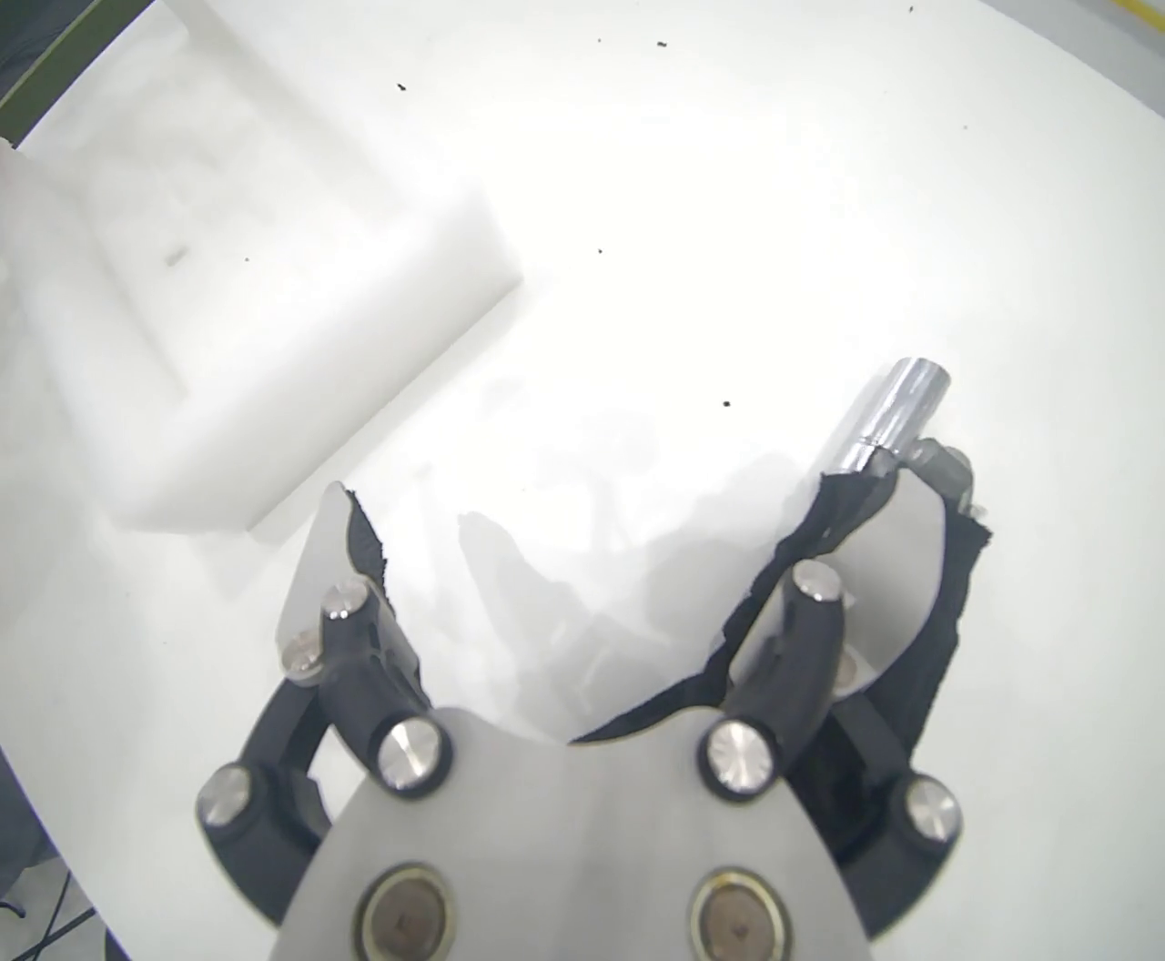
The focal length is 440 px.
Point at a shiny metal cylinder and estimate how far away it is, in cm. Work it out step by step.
Position in the image: (907, 399)
Opposite edges: (863, 406), (916, 439)
Size in pixels = sqrt((916 - 863)^2 + (439 - 406)^2) = 62 px
Physical size ≈ 1.9 cm
Depth = focal length * physical size / size in pixels = 440 * 1.9 / 62 = 13.5 cm
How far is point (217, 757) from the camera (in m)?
0.16
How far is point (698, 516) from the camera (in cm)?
15.3
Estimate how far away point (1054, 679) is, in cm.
12.9
